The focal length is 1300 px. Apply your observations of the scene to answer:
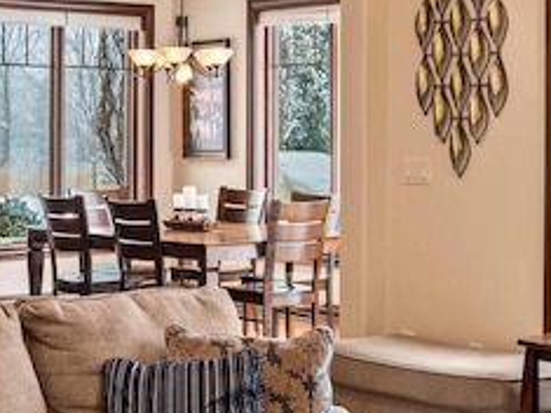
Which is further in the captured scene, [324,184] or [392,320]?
[324,184]

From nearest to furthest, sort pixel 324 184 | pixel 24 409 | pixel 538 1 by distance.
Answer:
pixel 24 409 < pixel 538 1 < pixel 324 184

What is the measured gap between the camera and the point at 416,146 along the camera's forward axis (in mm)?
6247

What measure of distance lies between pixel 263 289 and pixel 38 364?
3681 millimetres

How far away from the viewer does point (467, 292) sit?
6081 millimetres

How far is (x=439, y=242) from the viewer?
243 inches

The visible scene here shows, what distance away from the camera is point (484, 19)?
234 inches

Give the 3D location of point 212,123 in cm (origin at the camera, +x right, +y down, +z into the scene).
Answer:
(-48, -63, 982)

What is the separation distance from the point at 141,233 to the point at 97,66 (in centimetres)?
309

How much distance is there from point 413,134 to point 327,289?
235 centimetres

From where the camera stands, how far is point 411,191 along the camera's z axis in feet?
20.6

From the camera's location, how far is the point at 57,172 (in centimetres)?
965

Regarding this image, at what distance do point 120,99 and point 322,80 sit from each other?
5.63 ft

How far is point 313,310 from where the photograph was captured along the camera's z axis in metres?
7.56

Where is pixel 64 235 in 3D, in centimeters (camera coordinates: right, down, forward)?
(-122, 17, 750)

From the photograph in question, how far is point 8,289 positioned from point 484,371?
4.91m

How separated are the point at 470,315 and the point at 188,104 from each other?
175 inches

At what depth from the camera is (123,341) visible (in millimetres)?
3667

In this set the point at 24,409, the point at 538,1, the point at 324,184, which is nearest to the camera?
the point at 24,409

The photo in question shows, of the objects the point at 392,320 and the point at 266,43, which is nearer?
the point at 392,320

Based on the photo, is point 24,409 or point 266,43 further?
point 266,43

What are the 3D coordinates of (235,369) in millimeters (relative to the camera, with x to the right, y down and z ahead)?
(-111, 445, 3592)

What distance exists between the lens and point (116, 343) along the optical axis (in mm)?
3649
